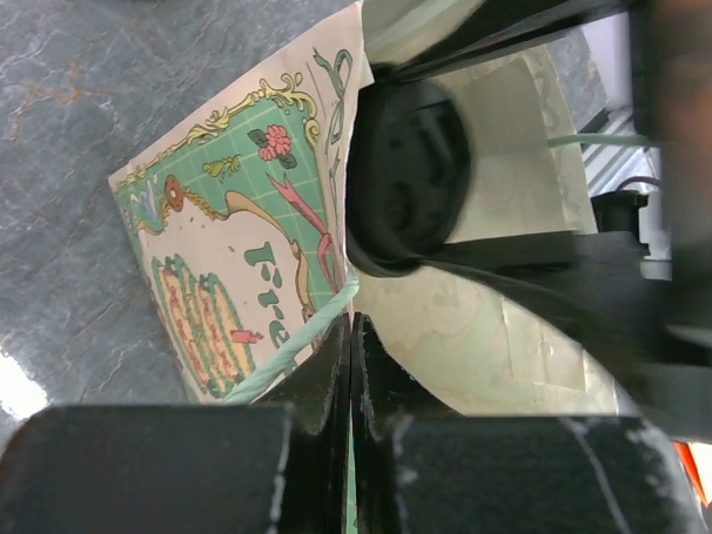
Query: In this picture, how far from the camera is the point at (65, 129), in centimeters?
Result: The point at (65, 129) sits about 32.0 cm away.
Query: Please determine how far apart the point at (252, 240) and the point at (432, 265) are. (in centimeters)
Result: ~7.8 cm
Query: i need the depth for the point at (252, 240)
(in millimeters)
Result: Roughly 200 mm.
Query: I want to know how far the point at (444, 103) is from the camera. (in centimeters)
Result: Maybe 18.6 cm.
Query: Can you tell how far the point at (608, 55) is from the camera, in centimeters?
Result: Depth: 66.6 cm.
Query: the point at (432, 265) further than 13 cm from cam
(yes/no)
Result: yes
